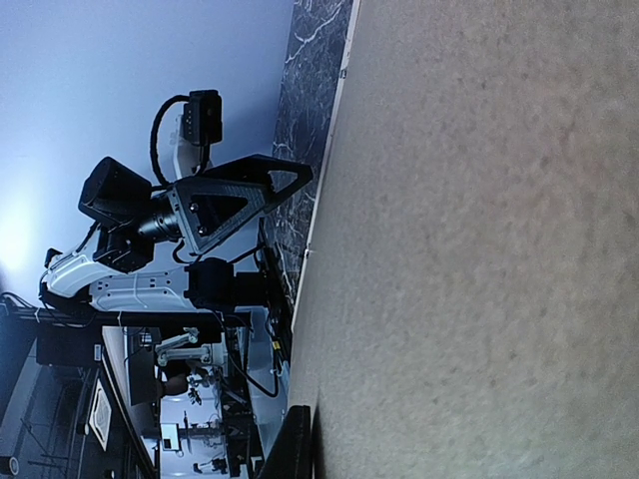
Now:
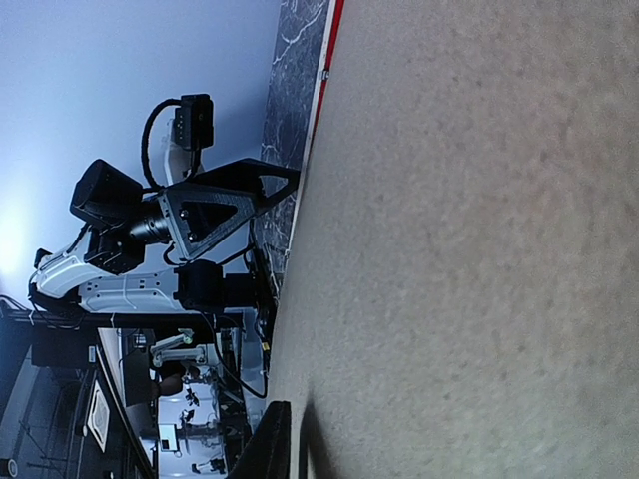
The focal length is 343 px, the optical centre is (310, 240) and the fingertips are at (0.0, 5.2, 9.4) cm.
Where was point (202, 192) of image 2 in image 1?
[212, 185]
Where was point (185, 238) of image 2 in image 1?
[195, 231]
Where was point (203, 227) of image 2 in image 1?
[213, 220]
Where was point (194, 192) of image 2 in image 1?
[204, 185]
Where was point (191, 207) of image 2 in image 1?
[201, 200]
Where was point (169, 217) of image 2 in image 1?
[178, 211]
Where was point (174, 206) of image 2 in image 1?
[183, 199]
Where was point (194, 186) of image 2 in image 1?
[203, 179]
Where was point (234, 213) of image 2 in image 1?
[244, 205]
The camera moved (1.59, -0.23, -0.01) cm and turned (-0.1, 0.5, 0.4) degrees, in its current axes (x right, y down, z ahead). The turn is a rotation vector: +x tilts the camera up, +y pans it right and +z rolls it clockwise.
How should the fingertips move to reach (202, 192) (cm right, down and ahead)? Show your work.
Match in image 1: (212, 185)
Lens distortion: too large to triangulate
Depth by eye ≈ 26.5 cm
Right of the camera ≈ -8.7 cm
Down from the camera ≈ -3.9 cm
From the fingertips = (right, down, depth) - fingertips = (-8.7, -3.9, 26.5) - (0.0, 5.2, 9.4) = (-8.7, -9.1, 17.1) cm
Is that point where the fingertips would close? no
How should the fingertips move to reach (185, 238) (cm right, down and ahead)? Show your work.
Match in image 1: (195, 231)
Lens distortion: too large to triangulate
Depth by eye ≈ 27.6 cm
Right of the camera ≈ -10.6 cm
Down from the camera ≈ -0.2 cm
From the fingertips = (right, down, depth) - fingertips = (-10.6, -0.2, 27.6) - (0.0, 5.2, 9.4) = (-10.6, -5.4, 18.2) cm
Is that point where the fingertips would close? no
